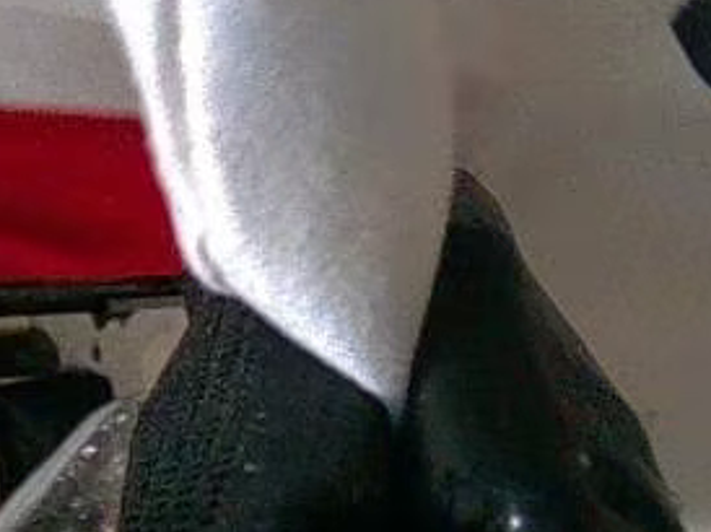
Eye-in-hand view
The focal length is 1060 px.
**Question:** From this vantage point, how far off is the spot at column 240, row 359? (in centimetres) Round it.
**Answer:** About 6 centimetres.

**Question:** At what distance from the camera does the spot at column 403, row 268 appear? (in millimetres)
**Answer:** It's roughly 64 millimetres from the lens.

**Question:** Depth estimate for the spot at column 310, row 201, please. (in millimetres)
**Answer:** I'd say 62 millimetres.

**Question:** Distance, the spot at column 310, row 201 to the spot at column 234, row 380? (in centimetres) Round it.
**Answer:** Around 1 centimetre.

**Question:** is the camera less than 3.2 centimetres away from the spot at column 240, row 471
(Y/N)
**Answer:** N.

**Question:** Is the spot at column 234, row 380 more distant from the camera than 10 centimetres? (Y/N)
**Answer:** N.

